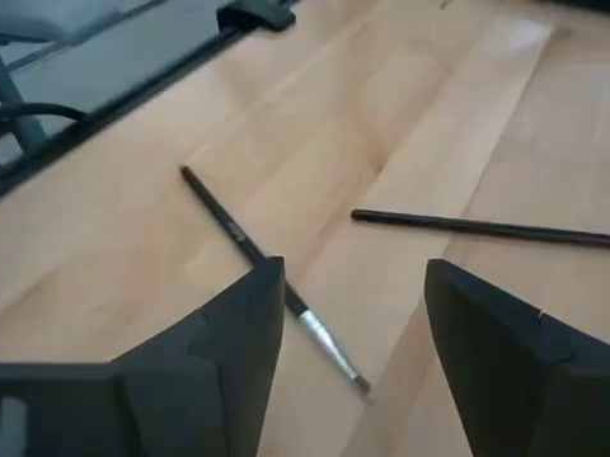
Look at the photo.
### does the gripper need to shift left to line up with the dark-handled paintbrush @ (x=317, y=329)
(A) Yes
(B) No
(A)

### How much reach is still needed along the approach axis to get level with the dark-handled paintbrush @ (x=317, y=329)?
(A) 0.037 metres
(B) 0.359 metres
(C) 0.080 metres
(D) 0.169 metres
(A)

